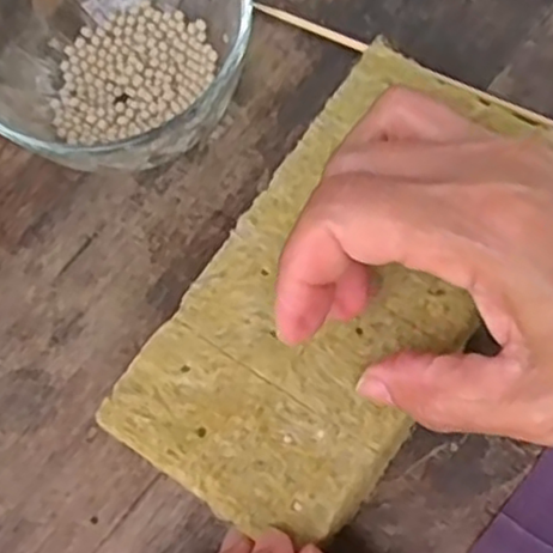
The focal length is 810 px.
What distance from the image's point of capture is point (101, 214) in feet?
0.925

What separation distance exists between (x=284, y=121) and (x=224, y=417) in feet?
0.359

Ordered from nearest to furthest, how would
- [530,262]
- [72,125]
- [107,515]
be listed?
1. [530,262]
2. [107,515]
3. [72,125]

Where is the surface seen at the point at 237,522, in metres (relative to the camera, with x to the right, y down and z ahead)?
(-0.011, 0.068, 0.221)

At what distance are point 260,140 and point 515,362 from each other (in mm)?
130

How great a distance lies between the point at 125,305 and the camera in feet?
0.886

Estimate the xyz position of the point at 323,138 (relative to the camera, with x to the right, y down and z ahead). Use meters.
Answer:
(0.015, -0.043, 0.259)

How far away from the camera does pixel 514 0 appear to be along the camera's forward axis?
290 millimetres

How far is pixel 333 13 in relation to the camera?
29.8 cm

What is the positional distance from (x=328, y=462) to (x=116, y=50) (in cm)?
16.0

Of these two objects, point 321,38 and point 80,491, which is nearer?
point 80,491

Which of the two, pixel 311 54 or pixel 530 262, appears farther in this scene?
pixel 311 54

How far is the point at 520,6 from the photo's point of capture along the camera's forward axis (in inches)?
11.37

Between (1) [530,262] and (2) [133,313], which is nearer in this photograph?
(1) [530,262]

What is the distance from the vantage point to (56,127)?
0.909 ft

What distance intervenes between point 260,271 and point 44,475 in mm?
92

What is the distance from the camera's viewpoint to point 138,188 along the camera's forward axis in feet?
0.929

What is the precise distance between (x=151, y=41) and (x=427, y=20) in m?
0.096

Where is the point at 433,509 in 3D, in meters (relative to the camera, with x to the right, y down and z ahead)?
(0.047, 0.069, 0.234)

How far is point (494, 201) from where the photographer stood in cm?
18.0

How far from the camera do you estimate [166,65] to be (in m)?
0.285

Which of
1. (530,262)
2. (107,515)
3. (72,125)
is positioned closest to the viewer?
(530,262)
